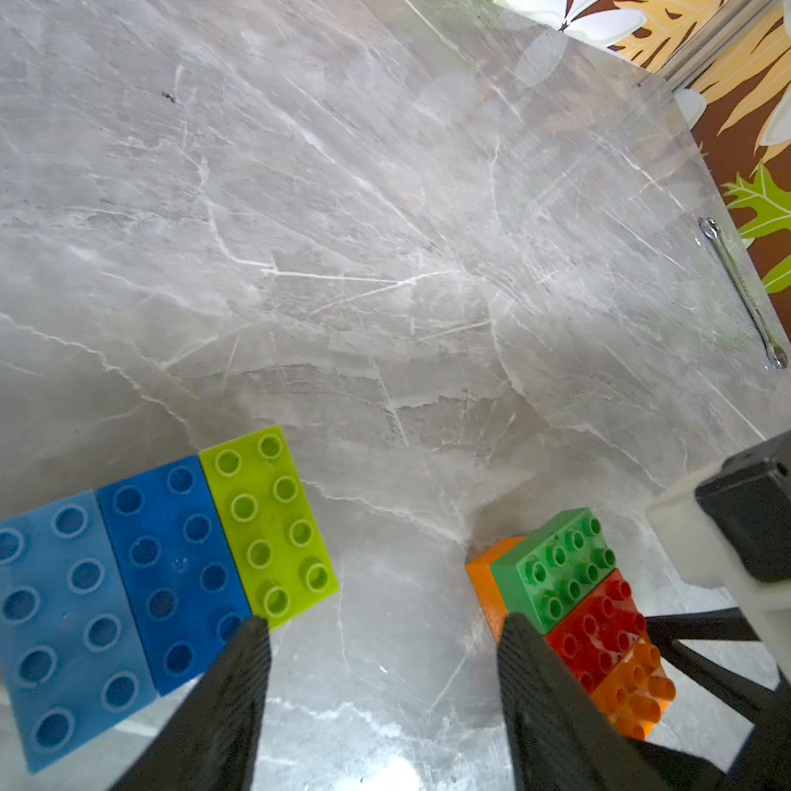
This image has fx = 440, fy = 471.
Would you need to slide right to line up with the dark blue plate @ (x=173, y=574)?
Nope.

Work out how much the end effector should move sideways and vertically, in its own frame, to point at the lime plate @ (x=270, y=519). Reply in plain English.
To center the lime plate @ (x=270, y=519) on the tool axis, the gripper moves 4.2 centimetres to the left and 2.6 centimetres down.

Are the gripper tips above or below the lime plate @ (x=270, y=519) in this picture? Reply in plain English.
In the picture, the gripper tips are below the lime plate @ (x=270, y=519).

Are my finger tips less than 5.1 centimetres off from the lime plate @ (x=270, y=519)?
Nope.

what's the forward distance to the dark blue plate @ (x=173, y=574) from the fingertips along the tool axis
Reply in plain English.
The approach depth from the fingertips to the dark blue plate @ (x=173, y=574) is about 4.0 centimetres.

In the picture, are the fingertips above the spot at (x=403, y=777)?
Yep.

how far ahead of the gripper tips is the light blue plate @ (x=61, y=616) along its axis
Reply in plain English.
The approach depth from the fingertips to the light blue plate @ (x=61, y=616) is about 2.4 centimetres.

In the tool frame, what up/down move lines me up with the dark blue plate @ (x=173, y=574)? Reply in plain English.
For the arm to point straight at the dark blue plate @ (x=173, y=574), its up/down shift in the gripper frame is 2.6 centimetres down.

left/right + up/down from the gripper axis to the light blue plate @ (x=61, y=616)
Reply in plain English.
The in-plane displacement from the gripper axis to the light blue plate @ (x=61, y=616) amounts to 9.2 centimetres to the left and 2.3 centimetres down.

